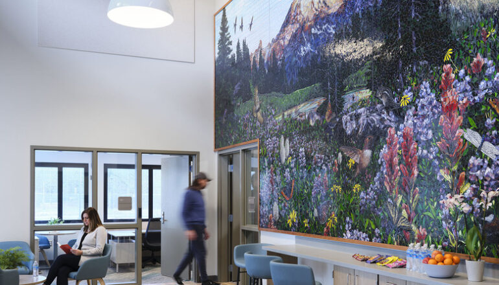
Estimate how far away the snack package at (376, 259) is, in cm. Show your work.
Edges: (366, 262), (383, 255)
Actual size ≈ 15.8 cm
Size in pixels = √((383 - 366)² + (262 - 255)²) = 18 px
Focal length ≈ 490 px
Distance = focal length × actual size / size in pixels = 490 × 15.8 / 18 = 430.1 cm
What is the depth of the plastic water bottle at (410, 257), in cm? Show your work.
Edges: (410, 243), (410, 271)
Actual size ≈ 21.7 cm
Size in pixels = 271 - 243 = 28 px
Distance = focal length × actual size / size in pixels = 490 × 21.7 / 28 = 379.8 cm
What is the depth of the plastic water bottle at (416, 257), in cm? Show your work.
Edges: (417, 243), (416, 271)
Actual size ≈ 22.4 cm
Size in pixels = √((417 - 416)² + (271 - 243)²) = 28 px
Distance = focal length × actual size / size in pixels = 490 × 22.4 / 28 = 392.0 cm
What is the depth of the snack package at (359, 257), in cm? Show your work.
Edges: (352, 255), (368, 259)
Actual size ≈ 15.2 cm
Size in pixels = √((368 - 352)² + (259 - 255)²) = 16 px
Distance = focal length × actual size / size in pixels = 490 × 15.2 / 16 = 465.5 cm
